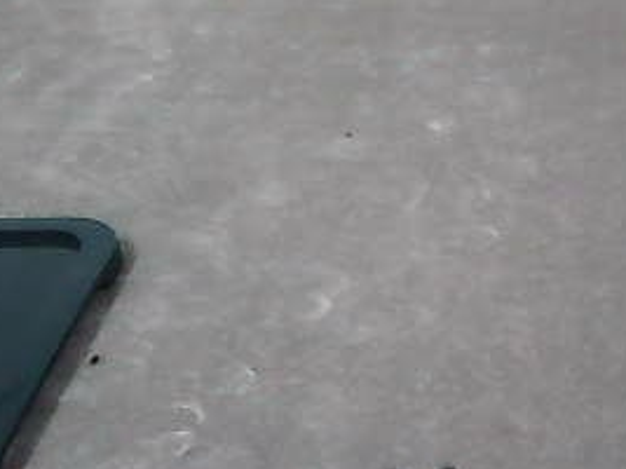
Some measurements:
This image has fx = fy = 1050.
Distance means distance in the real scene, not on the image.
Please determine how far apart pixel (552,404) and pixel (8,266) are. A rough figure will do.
Roughly 20 cm.
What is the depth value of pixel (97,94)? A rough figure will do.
Roughly 51 cm.
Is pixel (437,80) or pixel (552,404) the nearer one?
Pixel (552,404).
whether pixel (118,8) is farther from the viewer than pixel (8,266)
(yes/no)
Yes.
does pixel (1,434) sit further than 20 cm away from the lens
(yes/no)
Yes.
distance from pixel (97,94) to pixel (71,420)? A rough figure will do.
Roughly 23 cm.
